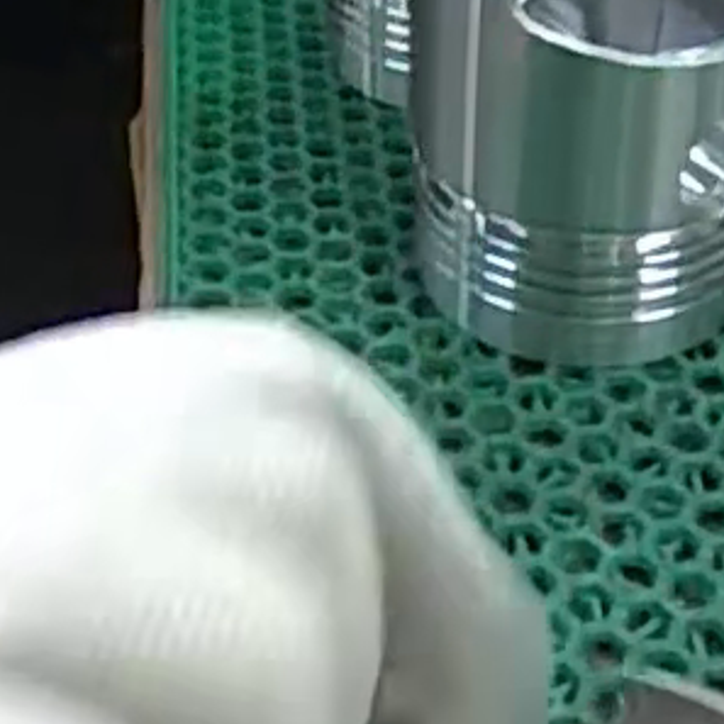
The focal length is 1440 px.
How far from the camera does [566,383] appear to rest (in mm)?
333

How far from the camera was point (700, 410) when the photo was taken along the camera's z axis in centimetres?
32.4

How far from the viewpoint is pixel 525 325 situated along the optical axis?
13.15 inches

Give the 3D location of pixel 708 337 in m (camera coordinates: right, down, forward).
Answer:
(0.083, -0.006, 0.339)

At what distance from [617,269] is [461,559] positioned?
0.584 feet

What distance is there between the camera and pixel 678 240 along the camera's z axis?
0.319 metres

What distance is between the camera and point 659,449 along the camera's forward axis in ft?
1.034

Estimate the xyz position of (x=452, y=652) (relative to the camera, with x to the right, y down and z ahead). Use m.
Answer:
(0.009, 0.030, 0.150)

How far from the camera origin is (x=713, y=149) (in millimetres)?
314

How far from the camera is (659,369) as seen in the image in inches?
13.19

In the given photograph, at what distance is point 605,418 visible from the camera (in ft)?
1.055

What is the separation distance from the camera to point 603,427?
1.051 ft

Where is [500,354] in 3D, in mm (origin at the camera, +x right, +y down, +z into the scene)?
(33, -2, 341)
